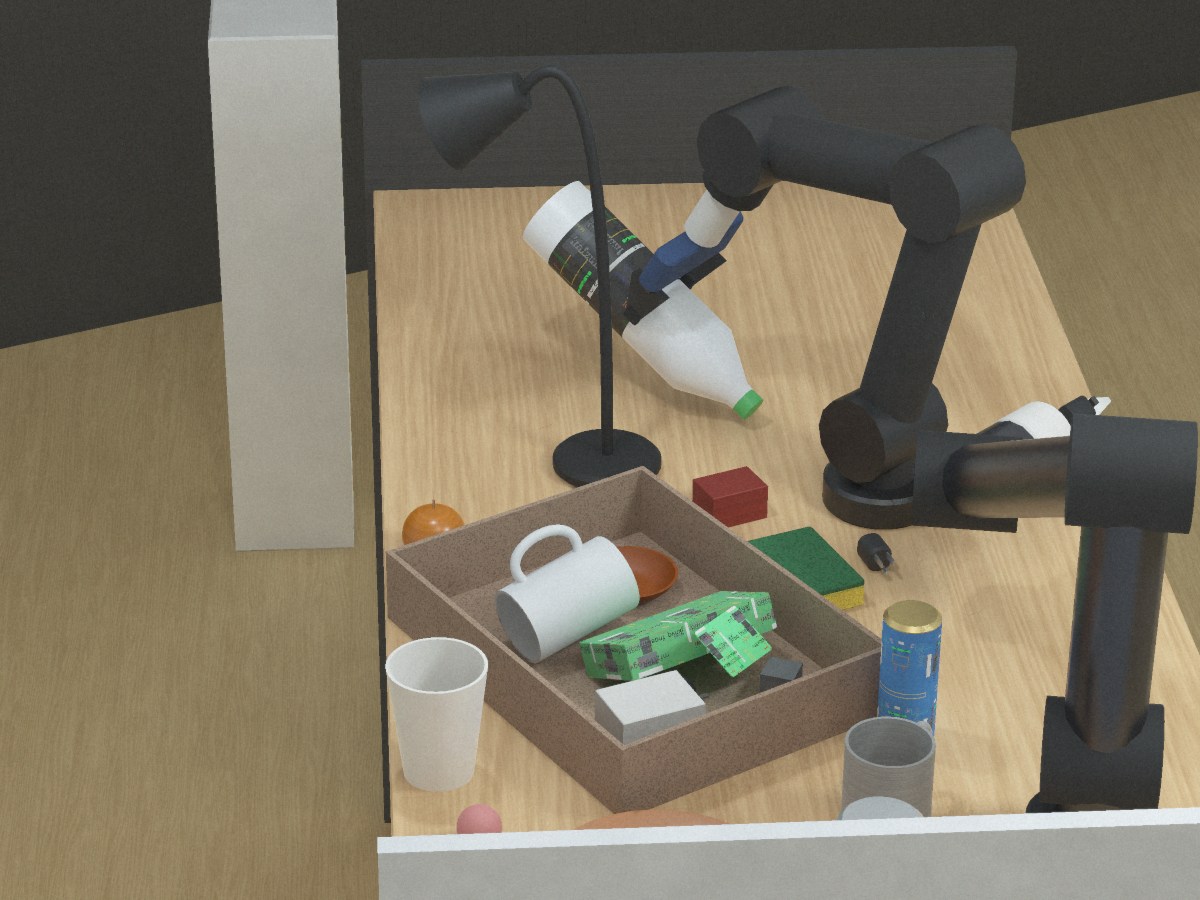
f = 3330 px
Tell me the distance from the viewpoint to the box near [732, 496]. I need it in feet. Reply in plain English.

Looks like 11.0 ft.

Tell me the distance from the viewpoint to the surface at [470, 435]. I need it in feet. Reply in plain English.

Looks like 11.6 ft.

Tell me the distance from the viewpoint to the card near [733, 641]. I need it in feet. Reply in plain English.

Looks like 10.1 ft.

